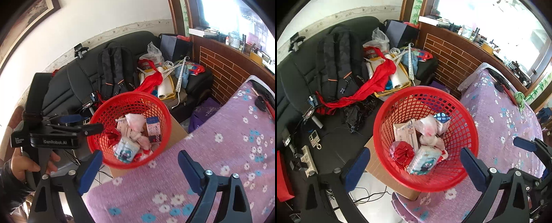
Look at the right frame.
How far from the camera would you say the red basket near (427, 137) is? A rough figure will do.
approx. 23 centimeters
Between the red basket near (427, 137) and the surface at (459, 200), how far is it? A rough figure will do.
approx. 16 centimeters
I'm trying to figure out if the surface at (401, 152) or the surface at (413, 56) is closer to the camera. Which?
the surface at (401, 152)
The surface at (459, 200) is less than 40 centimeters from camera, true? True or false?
true
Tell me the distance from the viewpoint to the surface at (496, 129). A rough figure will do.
approx. 26 centimeters
